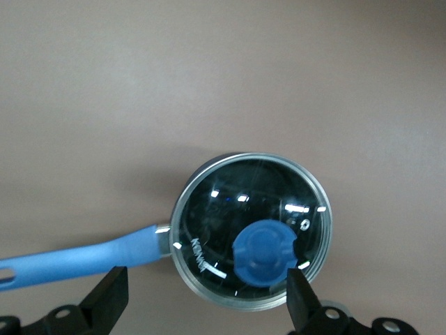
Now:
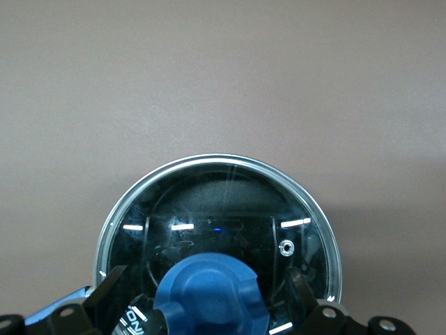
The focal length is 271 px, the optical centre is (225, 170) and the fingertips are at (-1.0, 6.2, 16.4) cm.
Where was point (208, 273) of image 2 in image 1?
[265, 232]
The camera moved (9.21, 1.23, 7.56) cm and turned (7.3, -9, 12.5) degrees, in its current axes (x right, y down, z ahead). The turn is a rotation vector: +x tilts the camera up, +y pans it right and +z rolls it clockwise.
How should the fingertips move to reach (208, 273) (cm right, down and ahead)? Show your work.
In image 1: (265, 232)
Lens distortion: small
Without the rotation = (265, 232) rotated by (-7.3, 9, -12.5) degrees = (330, 257)
Parallax in x = 330 - 208 = 122 px
Pixels from centre = 330 - 225 = 105 px
Depth = (focal length · move right - pixels from centre · move ahead) / parallax = (271 · 9.21 - 105 · 7.56) / 122 = (2495.91 - 793.8) / 122 = 1702.11 / 122 = 14.0 cm
Right of the camera = (x - centre x) · depth / focal length = (208 - 225) · 14.0 / 271 = -0.9 cm
Down from the camera = (y - centre y) · depth / focal length = (273 - 170) · 14.0 / 271 = 5.3 cm
Offset = (right, down, depth) - fingertips = (-0.9, 5.3, 14.0) - (-1.0, 6.2, 16.4) = (0.1, -0.9, -2.4) cm
Is that point where the fingertips would close? maybe
